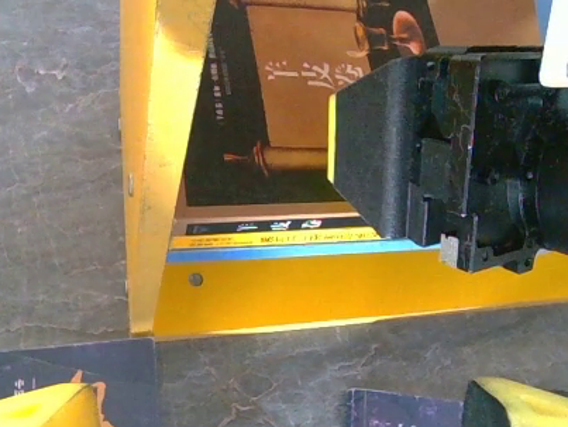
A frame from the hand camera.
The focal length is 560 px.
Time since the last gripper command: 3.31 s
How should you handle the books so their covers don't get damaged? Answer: Grip gently, avoid bending covers
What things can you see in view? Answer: I can see a yellow box-like frame with books inside, a black gripper-like device, dark printed items and a grey stone-patterned surface.
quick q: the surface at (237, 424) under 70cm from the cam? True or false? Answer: True.
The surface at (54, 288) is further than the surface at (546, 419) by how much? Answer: About 27.4cm.
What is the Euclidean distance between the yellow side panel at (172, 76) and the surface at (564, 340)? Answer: About 40.8cm.
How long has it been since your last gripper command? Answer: 3.31 s
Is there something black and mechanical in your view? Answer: Yes, a black mechanical part reaches in from the right side.
